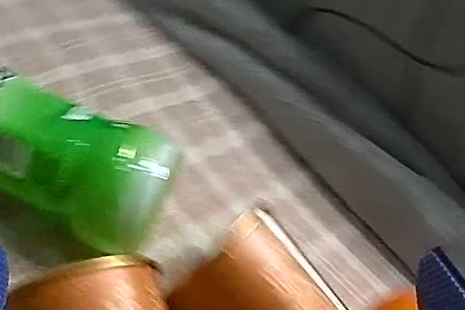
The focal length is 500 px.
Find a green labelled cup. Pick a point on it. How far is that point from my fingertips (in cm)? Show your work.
Where the fingertips would meet: at (212, 242), depth ≈ 12.9 cm
Green labelled cup: at (95, 172), depth ≈ 21.6 cm
Forward = object depth − fingertip depth = 21.6 − 12.9 = 8.7 cm
Right of the fingertips ≈ -5.1 cm
Down from the fingertips ≈ -0.7 cm
Distance = √(forward² + right² + down²) = √(8.7² + (-5.1)² + (-0.7)²) = 10.1 cm
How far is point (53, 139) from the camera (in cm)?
22.0
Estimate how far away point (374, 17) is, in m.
0.332
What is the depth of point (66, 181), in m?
0.217
